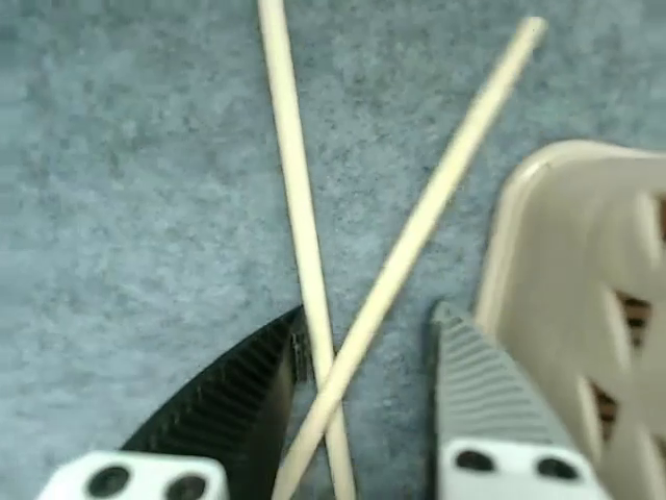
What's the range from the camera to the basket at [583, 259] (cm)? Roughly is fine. 8 cm.
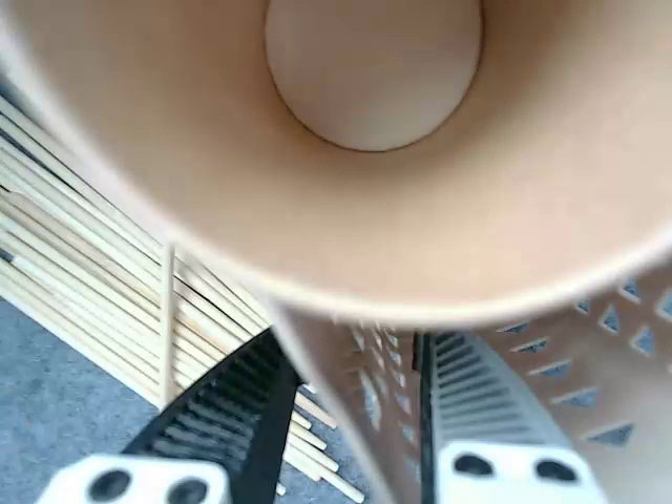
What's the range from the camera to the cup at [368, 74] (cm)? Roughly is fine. 18 cm.
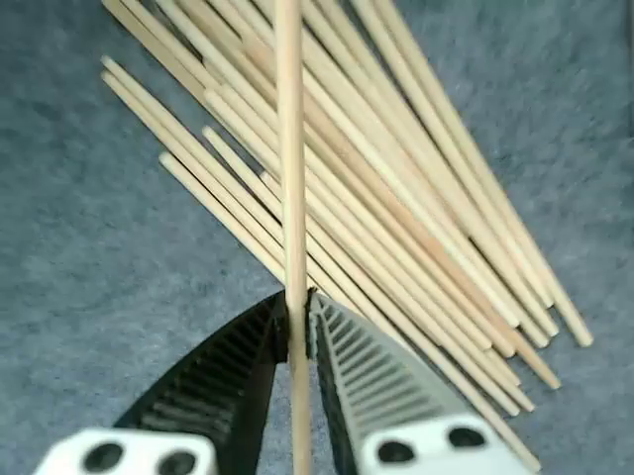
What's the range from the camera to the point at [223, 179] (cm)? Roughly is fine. 18 cm.
